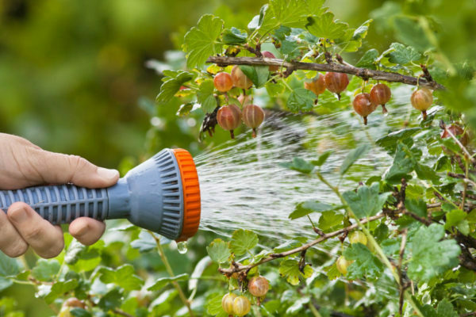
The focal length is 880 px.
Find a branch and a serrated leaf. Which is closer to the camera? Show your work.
Branch: pixel (328, 68), depth ≈ 64.5 cm
Serrated leaf: pixel (431, 253), depth ≈ 54.4 cm
Comparison: 54.4 < 64.5
Closer to the camera: serrated leaf
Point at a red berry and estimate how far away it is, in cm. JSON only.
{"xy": [229, 118], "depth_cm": 67.9}
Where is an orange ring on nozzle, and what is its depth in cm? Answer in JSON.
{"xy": [189, 194], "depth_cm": 68.9}
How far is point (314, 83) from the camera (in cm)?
70.0
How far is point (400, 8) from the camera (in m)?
0.51
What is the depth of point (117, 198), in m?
0.71
